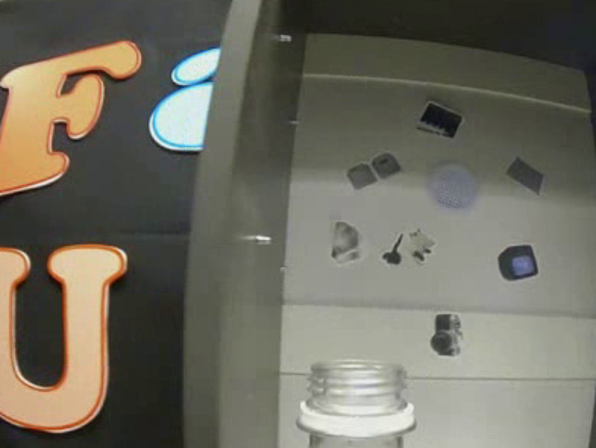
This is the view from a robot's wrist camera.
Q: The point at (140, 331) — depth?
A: About 621 millimetres from the camera.
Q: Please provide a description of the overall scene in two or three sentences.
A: On the left, large orange cut-out letters and part of a blue-edged white shape are displayed against a dark background. On the right, a pale, box-like recess has several small cut-out pictures arranged around a round, perforated patch on its back surface. The threaded neck of a transparent bottle or jar rises into view at the bottom.
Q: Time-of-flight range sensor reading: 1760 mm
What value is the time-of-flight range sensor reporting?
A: The time-of-flight range sensor is reporting 1760 mm.
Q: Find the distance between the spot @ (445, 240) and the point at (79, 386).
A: Estimated: 536 millimetres.
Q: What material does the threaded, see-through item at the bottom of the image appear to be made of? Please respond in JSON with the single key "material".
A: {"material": "clear plastic or glass"}
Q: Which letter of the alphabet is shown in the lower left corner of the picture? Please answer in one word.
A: U
